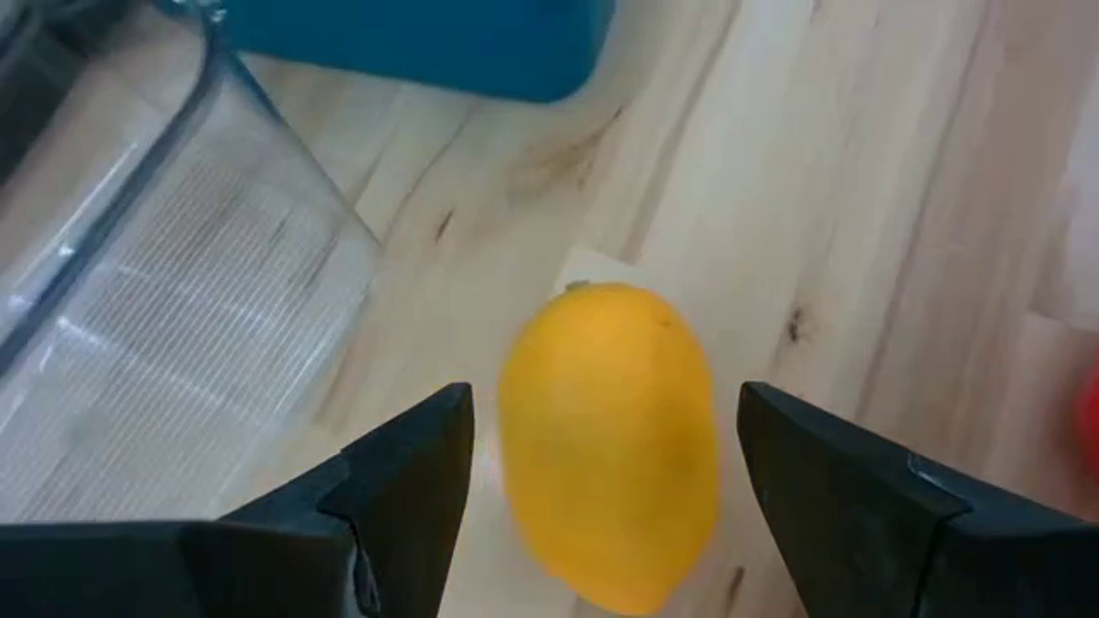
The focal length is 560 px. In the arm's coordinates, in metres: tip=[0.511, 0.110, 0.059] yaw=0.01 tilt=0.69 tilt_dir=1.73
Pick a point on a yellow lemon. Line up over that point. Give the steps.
Yellow lemon: at (608, 438)
Spot straight below the gripper: (607, 416)
Error right in the image: about 0.000 m
Error up in the image: about -0.004 m
Image right, in the arm's axes = (cos(yaw), sin(yaw)) = (cos(0.01), sin(0.01)) = (1.000, 0.010)
Image up, in the arm's axes = (-sin(yaw), cos(yaw)) = (-0.010, 1.000)
Move = error right * image right + error up * image up = 0.000 * (1.000, 0.010) + (-0.004) * (-0.010, 1.000) = (0.000, -0.004) m
Target = tip + move = (0.511, 0.110) + (0.000, -0.004) = (0.511, 0.106) m
Distance to move = sqrt(0.000^2 + (-0.004)^2) = 0.004 m
Lined up before the move (within 0.02 m)? 0.004 < 0.02, so yes
